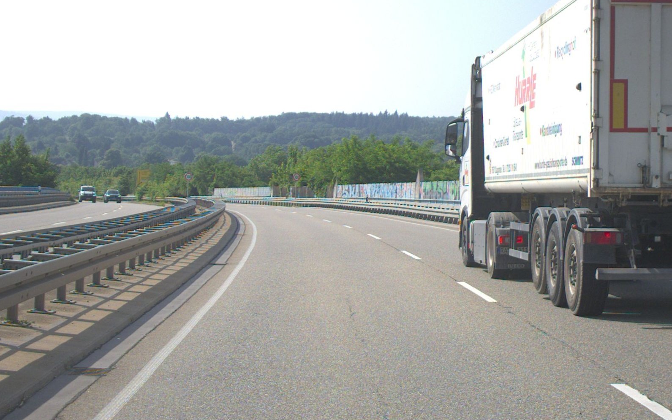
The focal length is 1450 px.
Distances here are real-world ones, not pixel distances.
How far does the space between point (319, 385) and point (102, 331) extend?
3.59 m

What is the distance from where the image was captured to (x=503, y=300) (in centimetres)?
1900

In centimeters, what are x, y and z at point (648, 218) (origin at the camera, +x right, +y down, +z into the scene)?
(328, 9, 1517)

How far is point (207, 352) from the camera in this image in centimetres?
1316

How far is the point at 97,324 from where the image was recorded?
1456cm

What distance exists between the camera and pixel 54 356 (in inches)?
470

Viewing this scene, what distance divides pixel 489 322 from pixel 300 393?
572 cm

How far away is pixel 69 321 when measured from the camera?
14.6 metres

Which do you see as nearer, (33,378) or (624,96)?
(33,378)

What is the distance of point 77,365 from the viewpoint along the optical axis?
455 inches

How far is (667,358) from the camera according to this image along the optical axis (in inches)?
511

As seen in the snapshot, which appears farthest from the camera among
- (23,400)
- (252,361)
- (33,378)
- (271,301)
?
(271,301)

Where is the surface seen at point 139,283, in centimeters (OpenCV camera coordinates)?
(-275, 101, 2023)

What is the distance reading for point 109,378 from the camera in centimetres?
1134

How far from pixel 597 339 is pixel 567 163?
387 centimetres

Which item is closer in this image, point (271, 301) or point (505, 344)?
point (505, 344)

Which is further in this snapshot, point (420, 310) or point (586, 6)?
point (420, 310)

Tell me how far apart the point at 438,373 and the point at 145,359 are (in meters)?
2.59

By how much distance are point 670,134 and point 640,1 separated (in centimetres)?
135

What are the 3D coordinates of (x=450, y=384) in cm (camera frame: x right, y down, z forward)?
(88, 133, 1109)

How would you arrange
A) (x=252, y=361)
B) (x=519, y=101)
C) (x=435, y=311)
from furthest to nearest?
(x=519, y=101)
(x=435, y=311)
(x=252, y=361)

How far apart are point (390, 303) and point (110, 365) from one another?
702 cm

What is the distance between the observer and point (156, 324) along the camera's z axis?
15.7m
